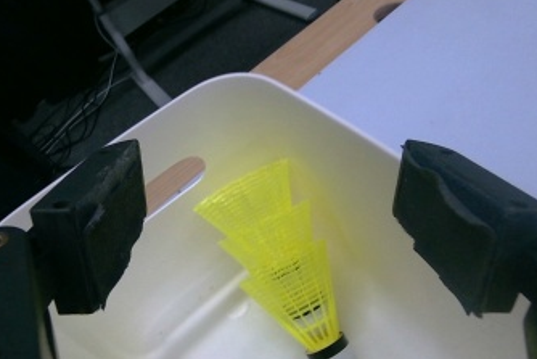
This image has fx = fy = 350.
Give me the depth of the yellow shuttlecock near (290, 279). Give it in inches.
~8.3 in
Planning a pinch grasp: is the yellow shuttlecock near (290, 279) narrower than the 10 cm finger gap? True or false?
true
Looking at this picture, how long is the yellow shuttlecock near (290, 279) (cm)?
~11.2 cm
